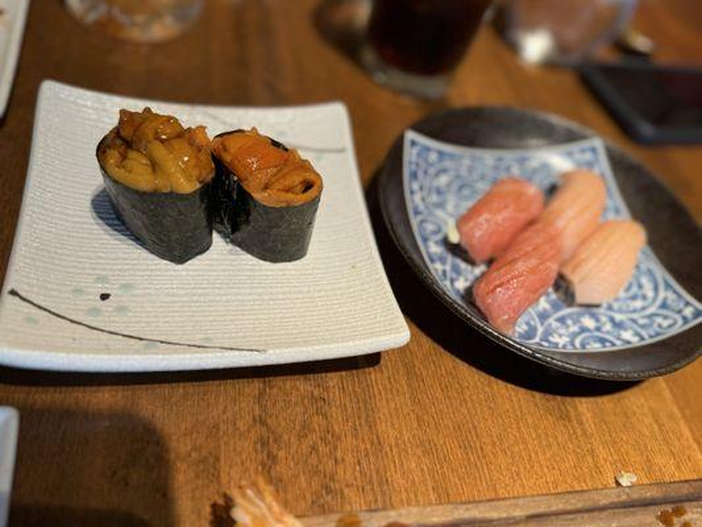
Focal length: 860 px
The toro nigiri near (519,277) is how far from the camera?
37.7 cm
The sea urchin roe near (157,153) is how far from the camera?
33.0 cm
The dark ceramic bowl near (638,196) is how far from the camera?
46.3 cm
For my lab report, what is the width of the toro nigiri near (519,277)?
2.6 cm
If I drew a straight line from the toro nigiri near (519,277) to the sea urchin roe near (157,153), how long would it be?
16.4 cm
